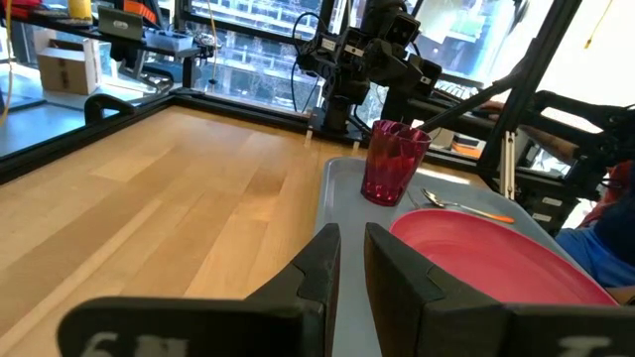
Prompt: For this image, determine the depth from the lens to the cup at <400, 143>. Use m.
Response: Around 0.445 metres.

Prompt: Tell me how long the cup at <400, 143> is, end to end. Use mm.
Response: I'd say 130 millimetres.

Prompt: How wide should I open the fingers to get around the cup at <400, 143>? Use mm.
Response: Just about 73 millimetres.

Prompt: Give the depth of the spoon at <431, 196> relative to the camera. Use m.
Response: 0.546 metres.

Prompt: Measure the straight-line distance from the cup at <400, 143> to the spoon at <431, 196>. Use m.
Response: I'd say 0.150 metres.

